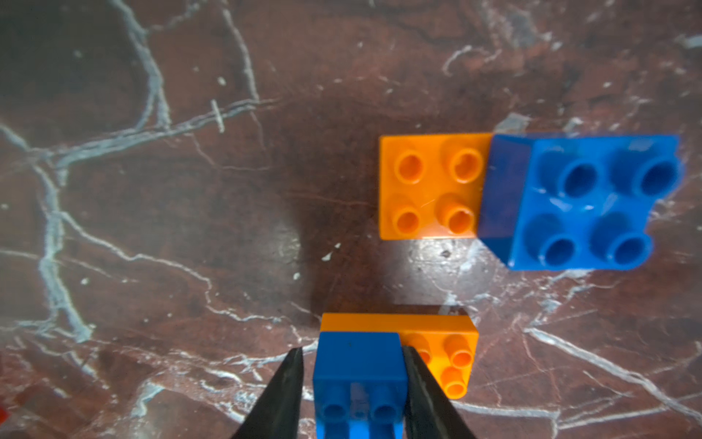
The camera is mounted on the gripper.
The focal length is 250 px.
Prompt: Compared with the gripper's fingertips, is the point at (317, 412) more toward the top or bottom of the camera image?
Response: The point at (317, 412) is closer to the bottom edge than the gripper's fingertips.

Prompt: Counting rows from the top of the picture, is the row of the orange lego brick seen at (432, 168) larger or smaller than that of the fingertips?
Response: The row number is smaller for the orange lego brick seen at (432, 168).

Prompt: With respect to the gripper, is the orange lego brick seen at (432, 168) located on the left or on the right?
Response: right

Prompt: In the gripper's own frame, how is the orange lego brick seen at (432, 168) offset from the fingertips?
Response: Measured from the fingertips in the gripper frame, the orange lego brick seen at (432, 168) lies 2.5 cm to the right, 6.7 cm up and 1.1 cm forward.

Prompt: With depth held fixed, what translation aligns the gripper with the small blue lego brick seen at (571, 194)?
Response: Move 5.0 cm to the right and 6.8 cm up.

